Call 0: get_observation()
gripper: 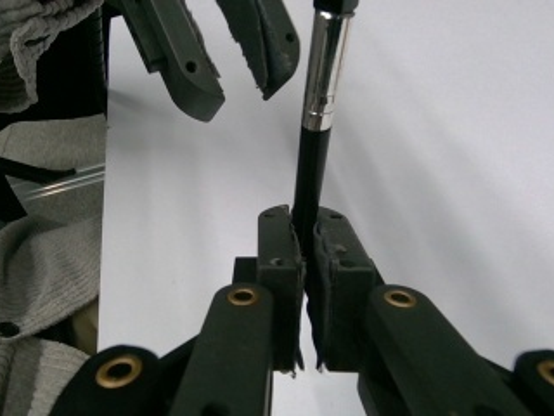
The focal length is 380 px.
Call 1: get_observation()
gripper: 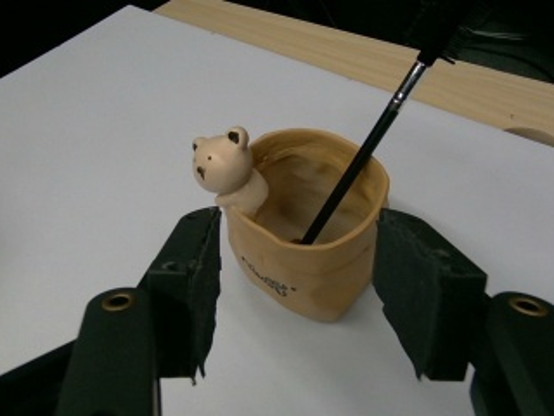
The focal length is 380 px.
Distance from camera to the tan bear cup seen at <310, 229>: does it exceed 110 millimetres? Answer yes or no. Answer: Yes.
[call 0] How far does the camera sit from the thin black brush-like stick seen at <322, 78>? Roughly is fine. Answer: 74 millimetres.
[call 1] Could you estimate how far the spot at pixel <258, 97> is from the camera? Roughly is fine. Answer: 345 millimetres.
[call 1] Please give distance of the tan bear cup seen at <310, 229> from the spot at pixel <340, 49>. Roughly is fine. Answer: 291 millimetres.
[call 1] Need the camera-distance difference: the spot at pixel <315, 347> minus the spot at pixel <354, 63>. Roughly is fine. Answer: -193 millimetres.
